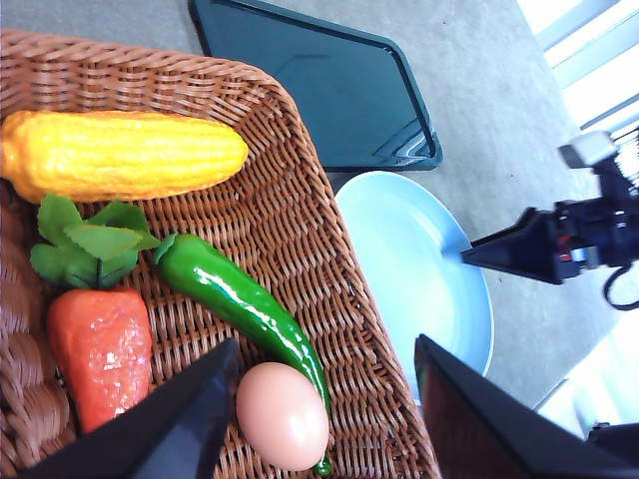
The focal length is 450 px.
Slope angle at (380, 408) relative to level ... 58°
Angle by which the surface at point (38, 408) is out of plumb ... 30°
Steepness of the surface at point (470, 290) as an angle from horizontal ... 45°
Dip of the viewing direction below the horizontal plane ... 46°
